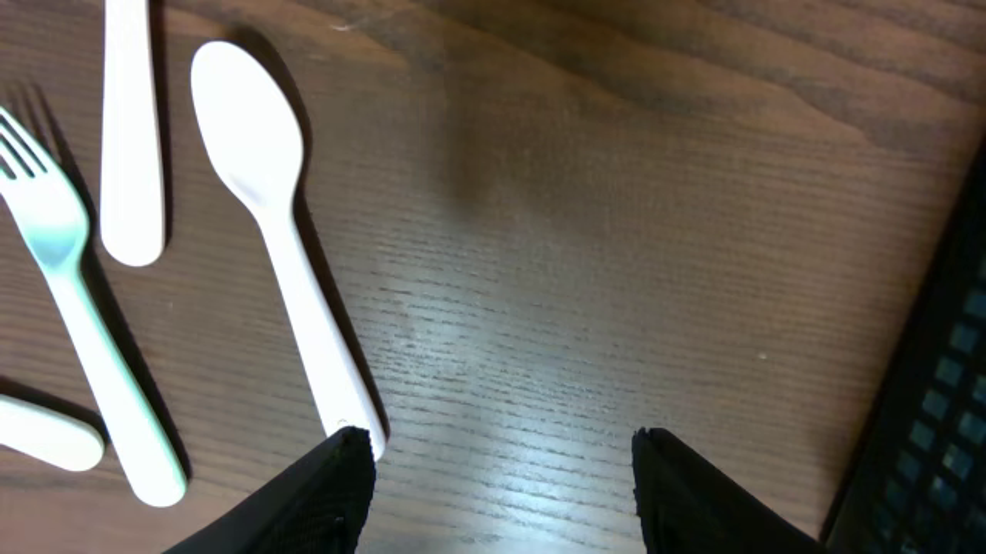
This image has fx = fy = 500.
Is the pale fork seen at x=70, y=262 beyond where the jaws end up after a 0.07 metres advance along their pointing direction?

yes

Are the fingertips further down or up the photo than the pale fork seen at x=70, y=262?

down

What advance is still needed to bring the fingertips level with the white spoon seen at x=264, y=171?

10 centimetres

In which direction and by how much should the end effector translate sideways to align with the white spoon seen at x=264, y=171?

left by 8 centimetres

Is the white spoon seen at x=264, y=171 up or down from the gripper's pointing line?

up

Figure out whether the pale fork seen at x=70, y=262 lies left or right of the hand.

left

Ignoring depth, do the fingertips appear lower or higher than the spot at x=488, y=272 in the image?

lower

